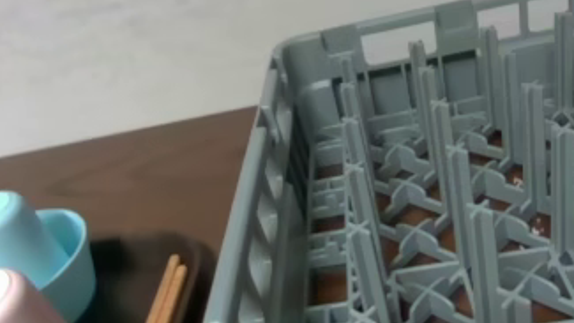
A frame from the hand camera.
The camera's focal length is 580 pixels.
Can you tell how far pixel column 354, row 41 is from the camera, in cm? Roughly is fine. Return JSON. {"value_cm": 47}
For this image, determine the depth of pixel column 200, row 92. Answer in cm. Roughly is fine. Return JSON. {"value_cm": 63}
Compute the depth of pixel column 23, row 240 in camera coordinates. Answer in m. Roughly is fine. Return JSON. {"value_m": 0.36}
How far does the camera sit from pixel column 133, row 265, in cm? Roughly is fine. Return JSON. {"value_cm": 43}
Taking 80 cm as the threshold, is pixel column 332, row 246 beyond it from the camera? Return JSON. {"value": false}
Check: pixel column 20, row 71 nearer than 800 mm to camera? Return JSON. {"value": true}
